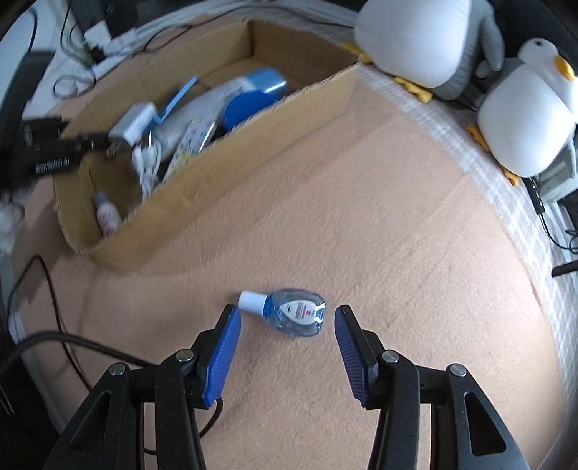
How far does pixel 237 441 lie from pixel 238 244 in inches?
6.01

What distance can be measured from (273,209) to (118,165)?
0.556ft

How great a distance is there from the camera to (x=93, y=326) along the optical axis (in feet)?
0.47

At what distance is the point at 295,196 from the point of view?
0.18 metres

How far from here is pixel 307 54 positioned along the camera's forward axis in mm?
195

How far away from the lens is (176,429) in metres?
0.04

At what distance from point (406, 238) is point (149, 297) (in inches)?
8.19

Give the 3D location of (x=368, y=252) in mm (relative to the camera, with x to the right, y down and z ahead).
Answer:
(60, 13, 172)

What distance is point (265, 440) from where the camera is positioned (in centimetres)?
12.5

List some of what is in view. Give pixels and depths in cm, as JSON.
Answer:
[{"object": "small bottle", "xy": [285, 315], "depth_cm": 14.1}, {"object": "bench", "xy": [362, 221], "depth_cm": 18.0}]

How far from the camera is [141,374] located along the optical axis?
0.06 m

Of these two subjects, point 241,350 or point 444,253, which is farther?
point 444,253

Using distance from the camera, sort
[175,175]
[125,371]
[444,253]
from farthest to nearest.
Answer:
1. [444,253]
2. [175,175]
3. [125,371]

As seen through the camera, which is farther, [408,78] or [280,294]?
[408,78]

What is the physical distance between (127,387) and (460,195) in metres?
0.28

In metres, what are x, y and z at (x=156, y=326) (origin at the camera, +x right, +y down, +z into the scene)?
(-0.099, 0.067, 0.149)

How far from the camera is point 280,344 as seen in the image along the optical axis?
0.15 meters

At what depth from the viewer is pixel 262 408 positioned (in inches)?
5.26
